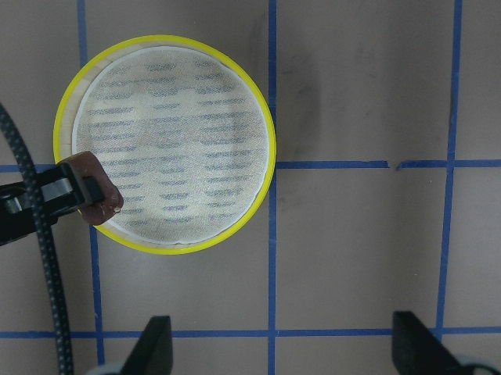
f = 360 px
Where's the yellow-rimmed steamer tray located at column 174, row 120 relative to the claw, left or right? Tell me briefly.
Looks like left.
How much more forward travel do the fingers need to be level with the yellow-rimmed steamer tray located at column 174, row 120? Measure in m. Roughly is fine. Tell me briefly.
0.25 m more.
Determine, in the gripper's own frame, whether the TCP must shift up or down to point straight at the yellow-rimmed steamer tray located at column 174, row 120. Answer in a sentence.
The gripper should go up.
